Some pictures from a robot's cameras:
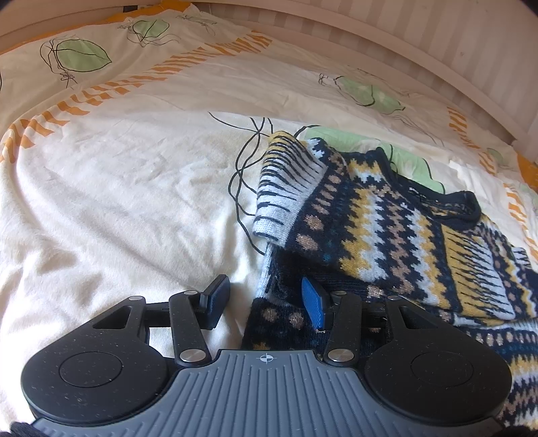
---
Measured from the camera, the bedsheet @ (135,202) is 163mm away.
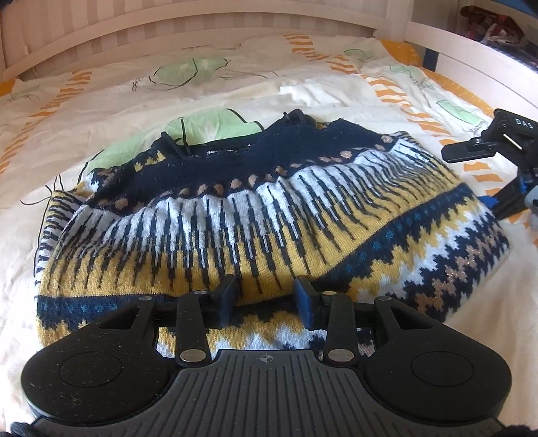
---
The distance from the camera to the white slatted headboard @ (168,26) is 707mm.
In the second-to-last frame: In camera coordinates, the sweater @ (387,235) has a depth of 182mm.
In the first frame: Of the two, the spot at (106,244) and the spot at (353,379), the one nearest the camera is the spot at (353,379).
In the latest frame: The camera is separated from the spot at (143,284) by 132mm.
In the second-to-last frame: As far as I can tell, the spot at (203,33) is 574mm from the camera.
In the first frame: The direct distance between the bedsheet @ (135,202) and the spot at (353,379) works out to 171mm.
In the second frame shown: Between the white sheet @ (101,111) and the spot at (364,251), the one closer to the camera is the spot at (364,251).
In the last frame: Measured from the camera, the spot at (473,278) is 132mm away.
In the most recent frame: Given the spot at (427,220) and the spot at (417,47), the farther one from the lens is the spot at (417,47).
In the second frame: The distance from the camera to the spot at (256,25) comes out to 799mm.
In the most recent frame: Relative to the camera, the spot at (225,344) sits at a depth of 120mm.
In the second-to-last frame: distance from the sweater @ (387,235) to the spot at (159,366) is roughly 181mm
